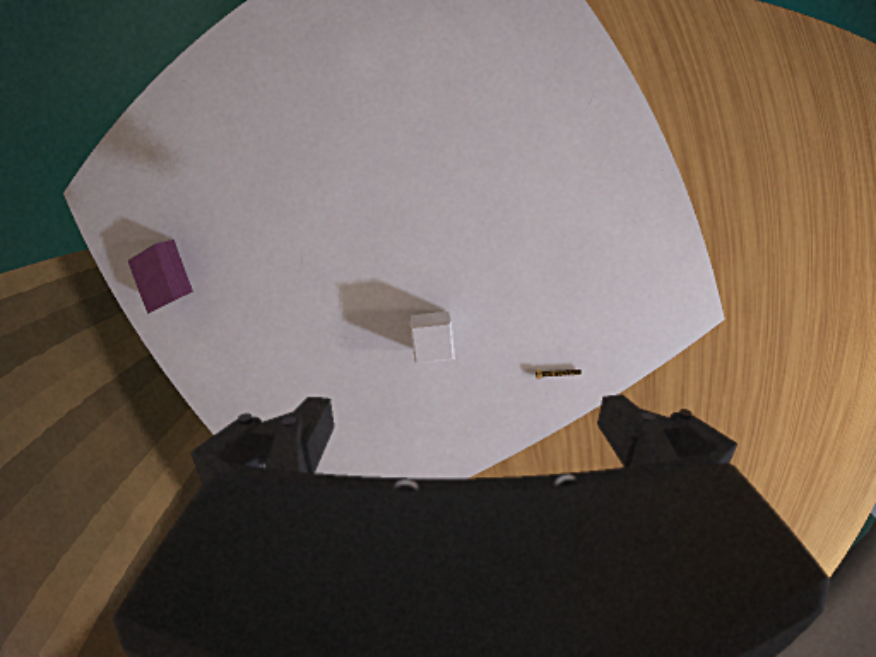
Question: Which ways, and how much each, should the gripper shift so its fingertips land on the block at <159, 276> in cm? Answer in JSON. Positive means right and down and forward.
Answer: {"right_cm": -17.9, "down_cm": -3.9, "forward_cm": 7.5}

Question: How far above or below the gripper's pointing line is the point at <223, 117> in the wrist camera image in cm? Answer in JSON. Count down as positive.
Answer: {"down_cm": -13.1}

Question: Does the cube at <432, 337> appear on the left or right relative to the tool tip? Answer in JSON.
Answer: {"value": "left"}

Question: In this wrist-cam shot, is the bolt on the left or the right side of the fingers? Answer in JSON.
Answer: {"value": "right"}

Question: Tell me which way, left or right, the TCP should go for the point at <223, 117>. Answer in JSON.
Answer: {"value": "left"}

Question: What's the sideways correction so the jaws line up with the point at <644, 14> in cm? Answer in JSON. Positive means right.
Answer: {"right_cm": 12.5}

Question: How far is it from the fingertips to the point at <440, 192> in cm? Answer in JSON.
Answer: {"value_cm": 13.0}

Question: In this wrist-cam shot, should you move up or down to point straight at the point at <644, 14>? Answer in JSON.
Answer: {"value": "up"}

